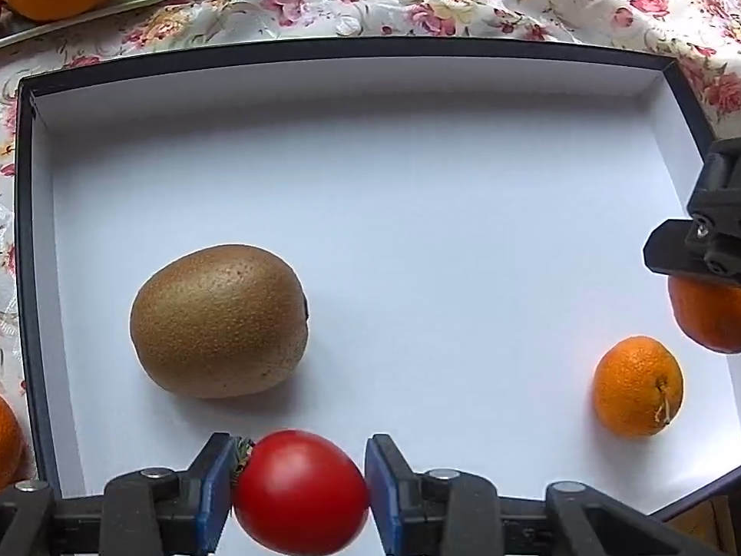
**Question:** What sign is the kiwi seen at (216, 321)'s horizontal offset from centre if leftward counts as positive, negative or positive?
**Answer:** Positive

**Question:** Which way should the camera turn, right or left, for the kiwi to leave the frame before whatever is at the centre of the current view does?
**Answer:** Right

